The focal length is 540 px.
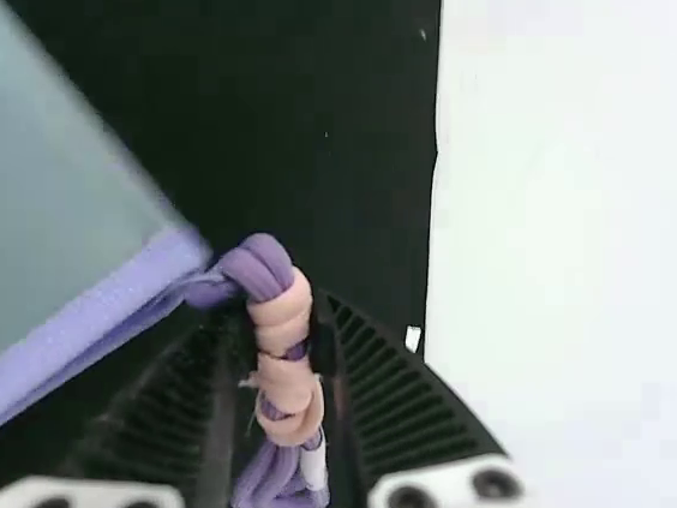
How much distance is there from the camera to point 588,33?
384mm

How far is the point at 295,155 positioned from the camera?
32.6 cm

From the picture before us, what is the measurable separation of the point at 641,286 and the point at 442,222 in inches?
8.07

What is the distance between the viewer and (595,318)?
478 millimetres

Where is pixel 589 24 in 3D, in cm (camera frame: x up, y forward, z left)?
(16.1, 38.2, -17.6)

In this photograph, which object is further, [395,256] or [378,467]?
[395,256]

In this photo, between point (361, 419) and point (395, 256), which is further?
point (395, 256)

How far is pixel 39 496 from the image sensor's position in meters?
0.073

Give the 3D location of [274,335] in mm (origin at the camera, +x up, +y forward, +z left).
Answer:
(-19, 126, 15)

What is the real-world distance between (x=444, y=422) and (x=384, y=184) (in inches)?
11.27

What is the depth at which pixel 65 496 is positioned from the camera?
0.074m

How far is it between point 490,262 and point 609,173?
116 mm

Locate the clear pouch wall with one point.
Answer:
[46,198]

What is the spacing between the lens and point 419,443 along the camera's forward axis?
3.57 inches

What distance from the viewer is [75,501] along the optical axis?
7.3cm

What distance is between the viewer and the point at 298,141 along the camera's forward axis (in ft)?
1.070

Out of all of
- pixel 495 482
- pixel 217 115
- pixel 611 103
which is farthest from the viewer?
pixel 611 103

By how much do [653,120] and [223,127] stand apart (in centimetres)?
33.0
